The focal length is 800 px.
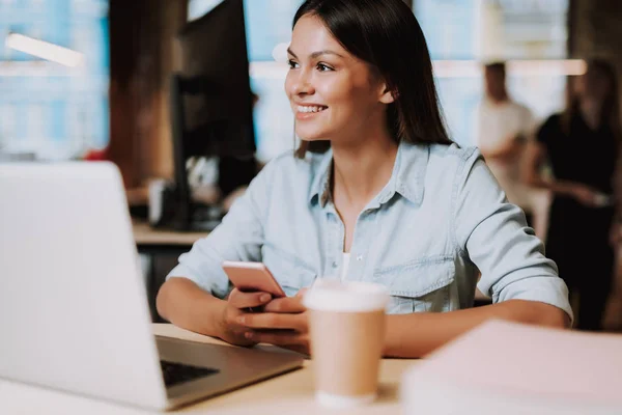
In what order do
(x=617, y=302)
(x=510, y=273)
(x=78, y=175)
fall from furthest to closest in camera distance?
(x=617, y=302), (x=510, y=273), (x=78, y=175)

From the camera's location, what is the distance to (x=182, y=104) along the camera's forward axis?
2375 millimetres

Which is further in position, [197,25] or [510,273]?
[197,25]

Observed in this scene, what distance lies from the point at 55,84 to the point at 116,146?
72 cm

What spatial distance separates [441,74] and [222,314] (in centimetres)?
505

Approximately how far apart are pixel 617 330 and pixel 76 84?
439 centimetres

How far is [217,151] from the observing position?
229 centimetres

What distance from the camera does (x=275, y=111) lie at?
20.5 ft

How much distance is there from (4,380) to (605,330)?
418cm

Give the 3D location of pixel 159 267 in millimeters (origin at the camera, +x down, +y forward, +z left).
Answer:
(199, 2660, 507)

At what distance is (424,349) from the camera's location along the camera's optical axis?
1.13 metres

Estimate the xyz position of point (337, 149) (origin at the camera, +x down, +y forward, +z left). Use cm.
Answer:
(-11, 156, -5)

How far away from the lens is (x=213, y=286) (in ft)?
5.09

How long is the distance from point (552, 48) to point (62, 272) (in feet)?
18.5

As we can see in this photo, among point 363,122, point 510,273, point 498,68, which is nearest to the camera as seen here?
point 510,273

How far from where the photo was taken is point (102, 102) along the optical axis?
630 centimetres

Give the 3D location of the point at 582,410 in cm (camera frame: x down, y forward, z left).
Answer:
(13, 53, -18)

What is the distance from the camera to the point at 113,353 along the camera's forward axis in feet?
2.63

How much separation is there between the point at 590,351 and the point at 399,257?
79cm

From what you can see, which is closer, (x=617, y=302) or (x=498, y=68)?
(x=498, y=68)

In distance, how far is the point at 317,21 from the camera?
4.84 ft

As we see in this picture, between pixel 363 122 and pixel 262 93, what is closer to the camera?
pixel 363 122

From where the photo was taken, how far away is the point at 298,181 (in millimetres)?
1593
